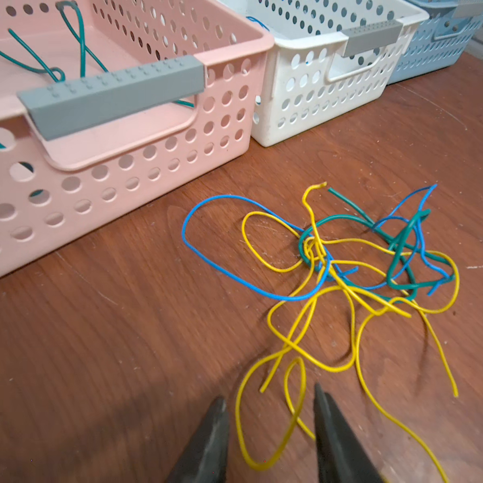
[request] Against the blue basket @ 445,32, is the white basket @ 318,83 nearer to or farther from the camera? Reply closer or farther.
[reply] closer
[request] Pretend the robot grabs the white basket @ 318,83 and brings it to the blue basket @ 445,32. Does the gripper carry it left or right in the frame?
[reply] right
